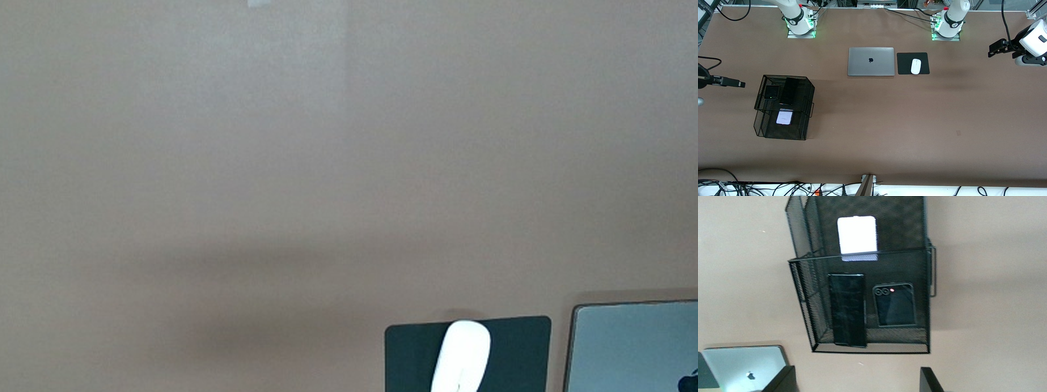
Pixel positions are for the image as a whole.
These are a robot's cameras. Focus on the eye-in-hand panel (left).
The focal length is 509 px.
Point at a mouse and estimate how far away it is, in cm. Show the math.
Position in the image: (463, 362)
Endpoints: (438, 357), (484, 368)
Apparent size = √((484 - 438)² + (368 - 357)²) = 47 px
True size ≈ 6.0 cm
Distance from the camera = focal length × true size / apparent size = 509 × 6.0 / 47 = 65.0 cm
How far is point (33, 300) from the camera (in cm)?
61.4
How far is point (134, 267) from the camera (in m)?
0.60
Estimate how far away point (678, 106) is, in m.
0.55
